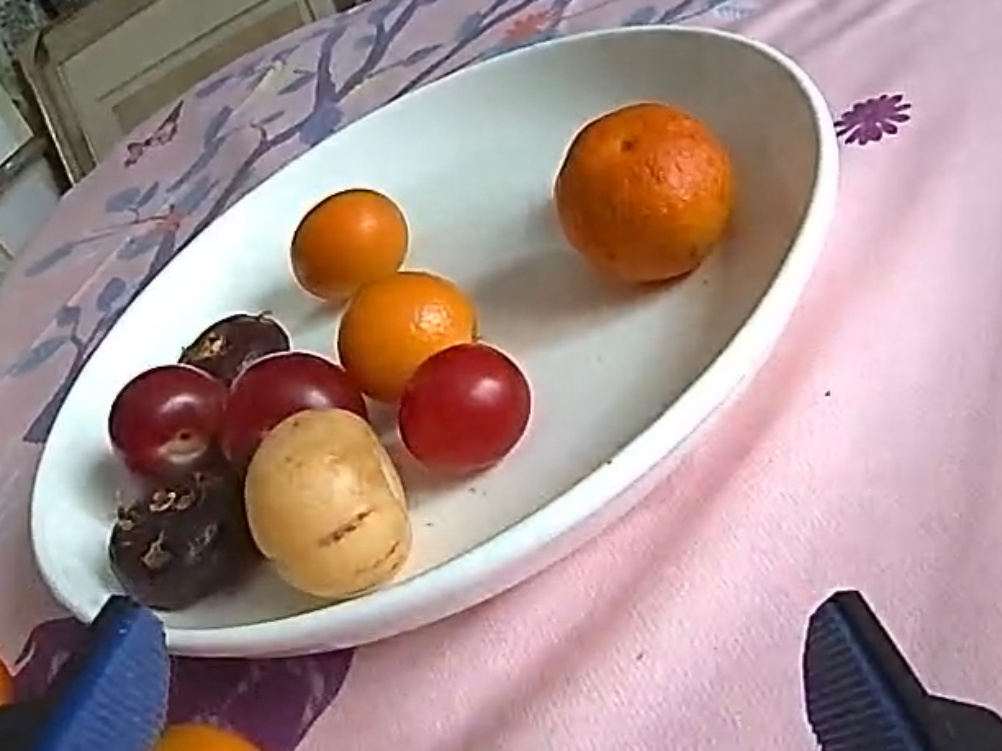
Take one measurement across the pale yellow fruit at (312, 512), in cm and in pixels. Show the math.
Physical span ≈ 3.4 cm
Endpoints: (255, 541), (397, 470)
Span in pixels = √((397 − 255)² + (541 − 470)²) = 159 px
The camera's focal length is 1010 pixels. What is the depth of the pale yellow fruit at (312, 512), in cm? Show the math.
Depth = focal length × physical span ÷ span in pixels = 1010 × 3.4 ÷ 159 = 21.6 cm
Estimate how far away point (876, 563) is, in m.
0.175
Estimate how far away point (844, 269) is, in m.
0.240
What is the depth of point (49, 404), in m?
0.438
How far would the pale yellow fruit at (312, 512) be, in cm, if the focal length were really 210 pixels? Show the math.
Depth = focal length × physical span ÷ span in pixels = 210 × 3.4 ÷ 159 = 4.5 cm
